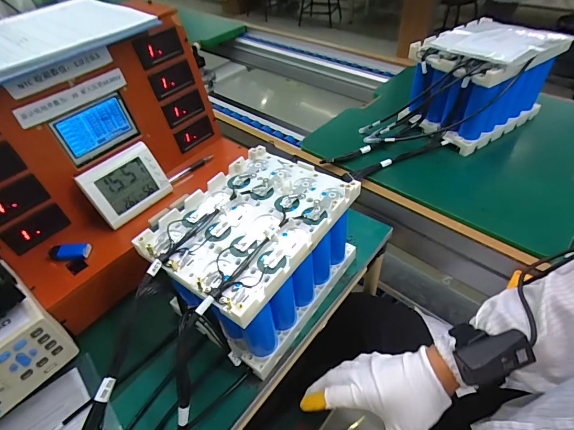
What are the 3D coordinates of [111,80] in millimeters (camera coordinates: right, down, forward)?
(-257, -196, 511)

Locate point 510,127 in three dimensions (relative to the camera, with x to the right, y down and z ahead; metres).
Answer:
(0.469, -0.183, 0.735)

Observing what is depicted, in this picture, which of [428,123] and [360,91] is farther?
[360,91]

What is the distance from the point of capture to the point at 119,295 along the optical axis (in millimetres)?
538

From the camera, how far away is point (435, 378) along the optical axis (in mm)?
371

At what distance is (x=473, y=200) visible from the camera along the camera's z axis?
2.417ft

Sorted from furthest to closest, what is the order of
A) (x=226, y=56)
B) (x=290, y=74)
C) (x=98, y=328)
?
1. (x=226, y=56)
2. (x=290, y=74)
3. (x=98, y=328)

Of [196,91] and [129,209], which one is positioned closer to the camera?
[129,209]

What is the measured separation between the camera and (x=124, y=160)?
0.53 metres

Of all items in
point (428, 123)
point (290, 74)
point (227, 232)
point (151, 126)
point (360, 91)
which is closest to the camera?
point (227, 232)

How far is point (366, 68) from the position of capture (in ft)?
3.54

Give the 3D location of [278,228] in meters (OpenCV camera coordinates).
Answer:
(-0.010, 0.016, 0.417)

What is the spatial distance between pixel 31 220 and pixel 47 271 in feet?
0.25

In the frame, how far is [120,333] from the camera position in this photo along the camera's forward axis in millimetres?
511

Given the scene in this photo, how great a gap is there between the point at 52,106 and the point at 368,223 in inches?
20.04

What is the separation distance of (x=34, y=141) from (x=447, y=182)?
2.331 feet

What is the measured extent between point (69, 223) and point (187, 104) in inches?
10.62

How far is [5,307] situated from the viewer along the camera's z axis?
380 mm

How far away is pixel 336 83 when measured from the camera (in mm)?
1118

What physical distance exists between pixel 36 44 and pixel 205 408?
1.658ft

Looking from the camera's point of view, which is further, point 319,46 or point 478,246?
point 319,46

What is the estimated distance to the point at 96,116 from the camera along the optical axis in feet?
1.69

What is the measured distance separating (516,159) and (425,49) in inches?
12.20
